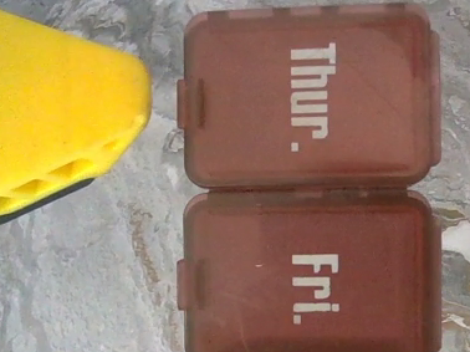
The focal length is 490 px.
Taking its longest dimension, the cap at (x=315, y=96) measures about 4.1 cm.
